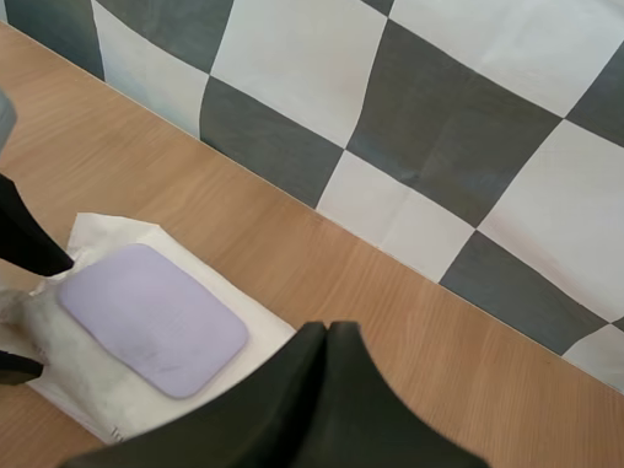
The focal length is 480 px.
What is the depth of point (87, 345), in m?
0.281
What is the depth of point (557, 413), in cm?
46.8
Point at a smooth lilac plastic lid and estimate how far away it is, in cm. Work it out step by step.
Position in the image: (156, 319)
Edge pixels: (93, 264), (217, 372)
Size in the image = sqrt((217 - 93)^2 + (372 - 264)^2) = 164 px
Real size: about 10.9 cm
Distance from the camera = focal length * real size / size in the image = 480 * 10.9 / 164 = 31.9 cm
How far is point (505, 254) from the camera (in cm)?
47.4
